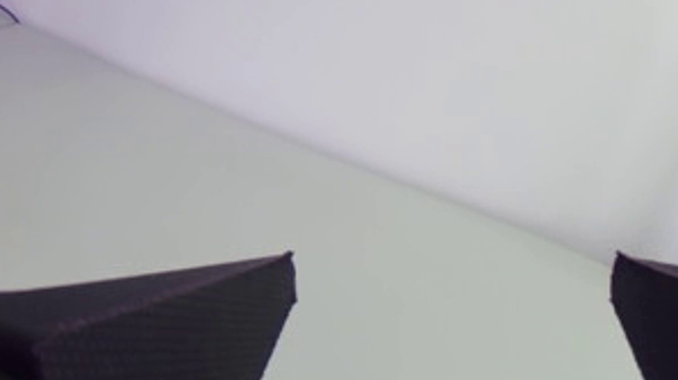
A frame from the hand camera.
which one is more distant pixel 194,55 or pixel 629,55 Answer: Pixel 194,55 is more distant.
I want the one farther from the camera, pixel 278,290 or pixel 408,96. Answer: Farther: pixel 408,96
Tell me how far into the scene pixel 417,10 sits, measured from the camera. Answer: I'd say 724mm.
Pixel 360,258 closer than 680mm to the lens? (yes/no) Answer: yes
Distance of pixel 656,255 from the lens? Answer: Around 747mm.
Measure the straight-line distance from pixel 408,96 to pixel 417,10. Answer: Straight line: 131mm.
What is the distance between pixel 360,258 and pixel 656,255, measured point to point? Answer: 547mm
Using depth, how far is pixel 194,55 from pixel 629,55? Answer: Around 697mm.
